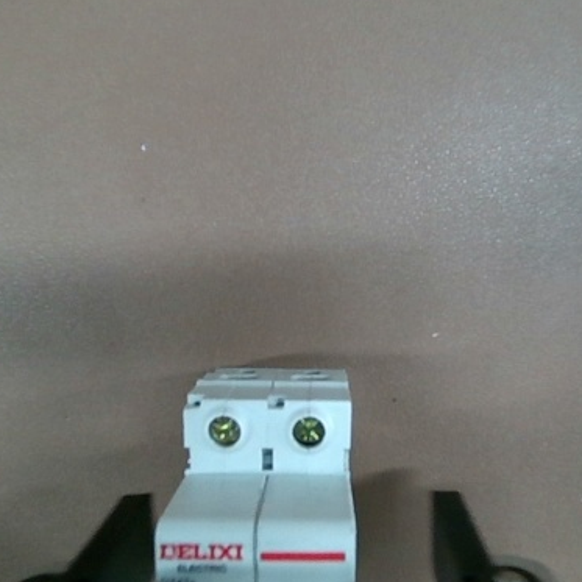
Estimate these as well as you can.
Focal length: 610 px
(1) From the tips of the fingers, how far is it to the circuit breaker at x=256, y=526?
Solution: Close to 5.6cm.
